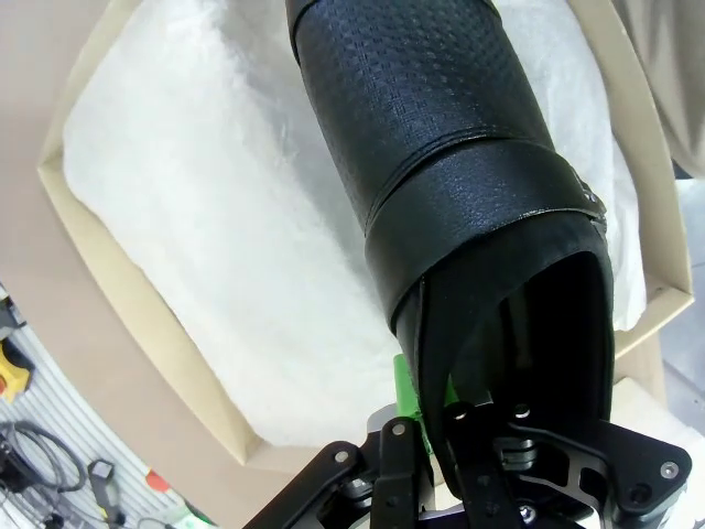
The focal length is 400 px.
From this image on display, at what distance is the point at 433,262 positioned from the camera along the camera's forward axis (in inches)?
3.33

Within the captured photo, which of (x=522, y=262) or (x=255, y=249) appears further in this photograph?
(x=255, y=249)

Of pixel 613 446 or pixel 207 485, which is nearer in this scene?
pixel 613 446

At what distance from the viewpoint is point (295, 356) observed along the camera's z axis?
0.890 ft

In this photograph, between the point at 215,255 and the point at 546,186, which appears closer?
the point at 546,186

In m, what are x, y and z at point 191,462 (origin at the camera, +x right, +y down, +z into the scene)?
(-0.198, 0.230, 0.415)

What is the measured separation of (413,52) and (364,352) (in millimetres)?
172

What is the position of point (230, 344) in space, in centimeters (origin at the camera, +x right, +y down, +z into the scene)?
(-10.0, 5.8, 30.5)

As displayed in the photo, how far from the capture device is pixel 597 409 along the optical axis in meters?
0.102

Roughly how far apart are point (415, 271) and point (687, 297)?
27.9 centimetres

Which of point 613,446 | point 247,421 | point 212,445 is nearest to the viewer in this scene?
point 613,446

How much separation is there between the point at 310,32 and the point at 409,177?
0.057 meters

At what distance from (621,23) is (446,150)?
0.184 metres

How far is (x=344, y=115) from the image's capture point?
4.07 inches

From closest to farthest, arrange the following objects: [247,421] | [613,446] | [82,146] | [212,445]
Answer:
[613,446] → [82,146] → [247,421] → [212,445]

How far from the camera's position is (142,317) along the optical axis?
30.8cm

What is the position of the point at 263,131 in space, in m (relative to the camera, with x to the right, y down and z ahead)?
(-0.044, -0.067, 0.181)

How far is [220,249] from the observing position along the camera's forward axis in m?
0.244

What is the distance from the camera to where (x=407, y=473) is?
0.292 feet

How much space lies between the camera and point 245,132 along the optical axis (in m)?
0.185

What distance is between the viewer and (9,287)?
1.116ft

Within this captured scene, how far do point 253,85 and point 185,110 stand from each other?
0.169ft

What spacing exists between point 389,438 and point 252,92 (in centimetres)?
15.9
